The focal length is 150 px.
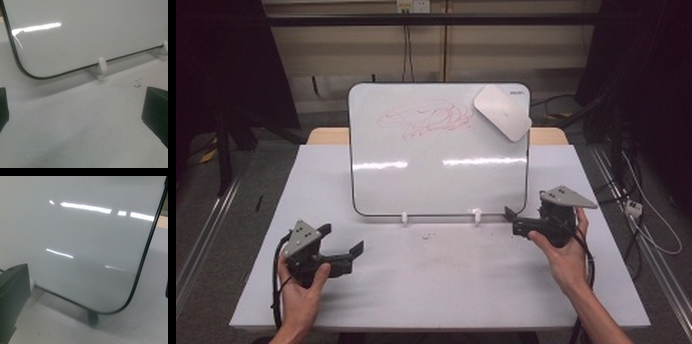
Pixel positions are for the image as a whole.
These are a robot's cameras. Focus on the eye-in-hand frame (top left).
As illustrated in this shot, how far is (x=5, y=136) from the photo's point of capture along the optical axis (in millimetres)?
149

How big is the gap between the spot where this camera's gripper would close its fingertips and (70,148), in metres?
0.076

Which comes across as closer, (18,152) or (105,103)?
(18,152)

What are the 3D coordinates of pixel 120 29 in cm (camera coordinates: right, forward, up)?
(5.9, 26.0, 8.9)

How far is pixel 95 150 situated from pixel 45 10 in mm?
173

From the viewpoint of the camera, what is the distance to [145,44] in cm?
29.7

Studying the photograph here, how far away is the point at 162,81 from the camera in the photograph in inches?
11.32

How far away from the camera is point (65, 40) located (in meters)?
0.195

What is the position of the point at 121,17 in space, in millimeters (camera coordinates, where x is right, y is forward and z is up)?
(60, 262, 110)

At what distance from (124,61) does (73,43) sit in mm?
144

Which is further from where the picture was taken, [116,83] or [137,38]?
[137,38]

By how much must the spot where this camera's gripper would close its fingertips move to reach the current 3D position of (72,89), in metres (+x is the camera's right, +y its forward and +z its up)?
(-0.009, 0.109, -0.001)

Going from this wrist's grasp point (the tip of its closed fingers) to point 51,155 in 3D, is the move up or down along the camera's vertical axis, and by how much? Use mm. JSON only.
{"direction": "down", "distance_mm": 64}

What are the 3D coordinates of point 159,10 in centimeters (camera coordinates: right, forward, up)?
(14.8, 32.8, 14.7)

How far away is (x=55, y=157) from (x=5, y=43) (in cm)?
22.9

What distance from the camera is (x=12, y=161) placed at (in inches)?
5.31

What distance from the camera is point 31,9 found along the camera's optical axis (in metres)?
0.172

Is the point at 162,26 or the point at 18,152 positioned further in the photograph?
the point at 162,26

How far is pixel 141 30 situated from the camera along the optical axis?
292 millimetres

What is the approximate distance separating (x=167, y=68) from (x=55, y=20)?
0.244 metres

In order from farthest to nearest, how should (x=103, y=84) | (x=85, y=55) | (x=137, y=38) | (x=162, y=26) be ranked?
(x=162, y=26) > (x=137, y=38) > (x=103, y=84) > (x=85, y=55)

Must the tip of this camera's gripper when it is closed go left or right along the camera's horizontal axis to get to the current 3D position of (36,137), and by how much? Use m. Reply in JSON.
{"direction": "left", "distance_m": 0.042}

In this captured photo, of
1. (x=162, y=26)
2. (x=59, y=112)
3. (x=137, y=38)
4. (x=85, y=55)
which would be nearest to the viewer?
(x=59, y=112)

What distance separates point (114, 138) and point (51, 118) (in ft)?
0.250

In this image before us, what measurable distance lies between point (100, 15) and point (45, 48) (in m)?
0.109

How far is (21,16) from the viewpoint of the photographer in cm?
16.4

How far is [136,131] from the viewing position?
0.197 meters
